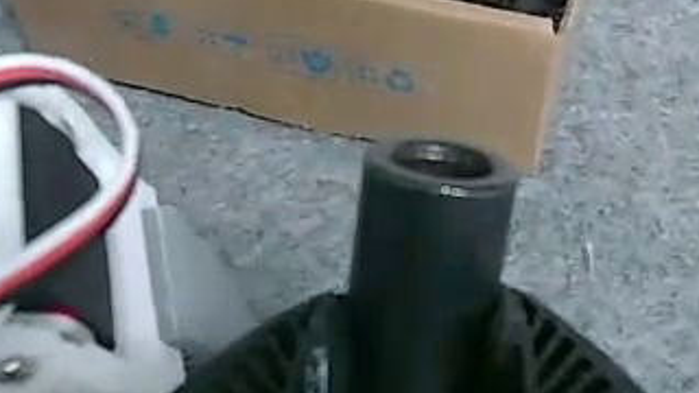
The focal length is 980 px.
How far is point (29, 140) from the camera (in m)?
0.130
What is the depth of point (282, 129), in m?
0.274
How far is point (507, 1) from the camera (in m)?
0.300
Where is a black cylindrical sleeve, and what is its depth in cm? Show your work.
Location: (420, 243)
Opposite edges: (348, 286), (495, 308)
Apparent size = √((495 − 348)² + (308 − 286)²) = 149 px
Real size ≈ 1.9 cm
Depth = focal length × real size ÷ apparent size = 980 × 1.9 ÷ 149 = 12.5 cm
